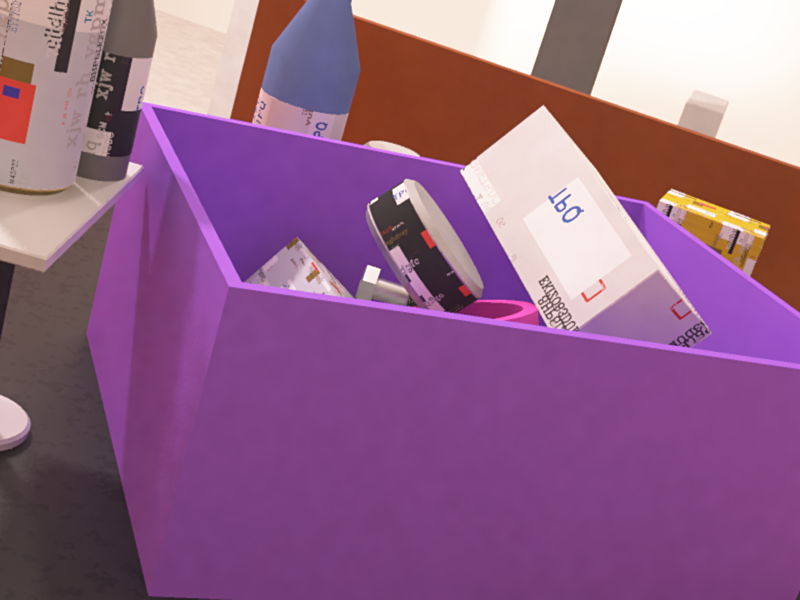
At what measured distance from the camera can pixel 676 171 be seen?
1445mm

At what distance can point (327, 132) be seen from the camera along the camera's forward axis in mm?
1059

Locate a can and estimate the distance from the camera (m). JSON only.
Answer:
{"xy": [423, 249], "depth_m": 0.735}

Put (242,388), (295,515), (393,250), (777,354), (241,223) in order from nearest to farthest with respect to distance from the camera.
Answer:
(242,388) < (295,515) < (393,250) < (777,354) < (241,223)

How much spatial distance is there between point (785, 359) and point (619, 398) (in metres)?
0.189

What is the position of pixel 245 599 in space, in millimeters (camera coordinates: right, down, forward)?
(-79, 153, 655)

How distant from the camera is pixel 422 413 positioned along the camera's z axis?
2.105ft

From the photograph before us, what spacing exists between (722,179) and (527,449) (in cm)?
84.3

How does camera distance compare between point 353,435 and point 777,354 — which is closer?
point 353,435

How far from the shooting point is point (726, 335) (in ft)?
2.860

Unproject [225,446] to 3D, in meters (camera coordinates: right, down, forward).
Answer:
(-0.084, 0.070, 0.613)

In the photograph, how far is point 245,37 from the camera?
3.967 metres

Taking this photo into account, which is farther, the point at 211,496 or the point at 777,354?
the point at 777,354

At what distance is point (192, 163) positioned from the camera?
0.857 metres

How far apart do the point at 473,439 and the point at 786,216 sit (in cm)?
87.5

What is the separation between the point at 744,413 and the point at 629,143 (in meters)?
0.783

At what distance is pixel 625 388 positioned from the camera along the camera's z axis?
0.676 m

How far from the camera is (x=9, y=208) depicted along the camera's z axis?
64.5 cm
